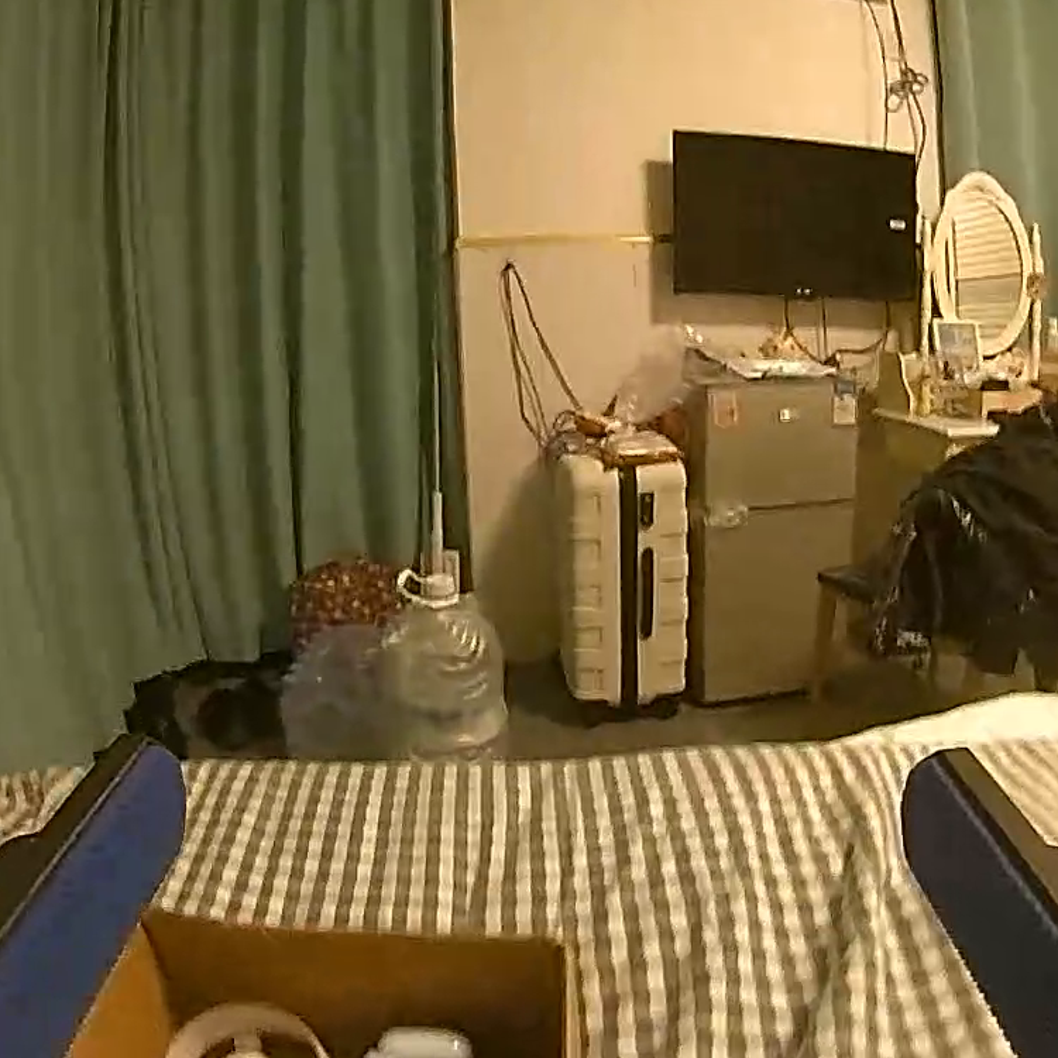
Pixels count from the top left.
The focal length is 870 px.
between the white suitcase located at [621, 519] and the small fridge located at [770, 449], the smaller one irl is the white suitcase.
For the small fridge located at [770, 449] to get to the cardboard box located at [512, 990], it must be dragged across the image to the left.
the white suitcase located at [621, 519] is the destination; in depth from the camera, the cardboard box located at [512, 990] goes farther
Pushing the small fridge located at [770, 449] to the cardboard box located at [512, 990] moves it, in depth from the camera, closer
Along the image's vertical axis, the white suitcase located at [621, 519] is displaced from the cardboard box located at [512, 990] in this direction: up.
